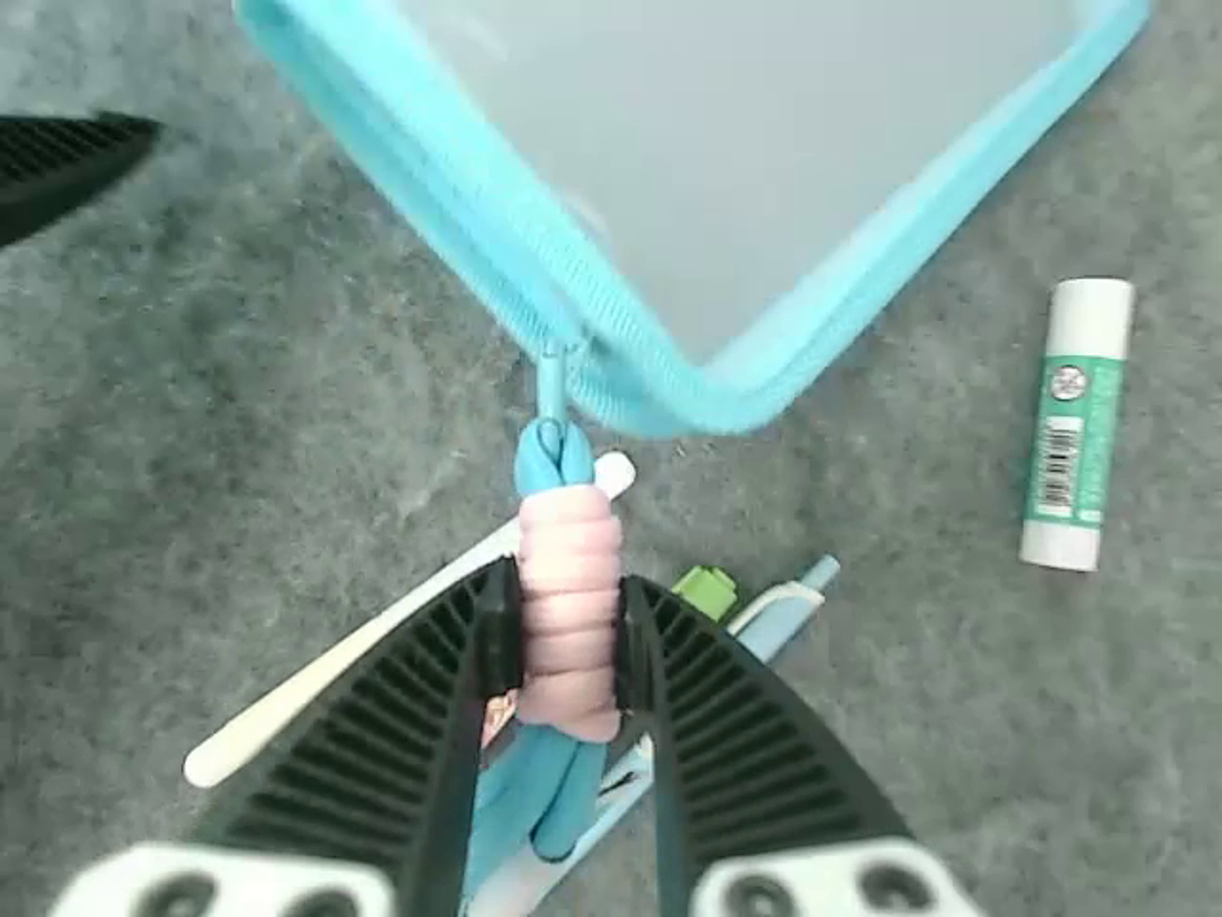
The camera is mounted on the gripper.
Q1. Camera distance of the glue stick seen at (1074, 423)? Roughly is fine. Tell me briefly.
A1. Roughly 24 cm from the viewpoint.

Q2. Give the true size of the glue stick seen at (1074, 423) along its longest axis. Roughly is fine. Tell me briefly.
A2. Maybe 8 cm.

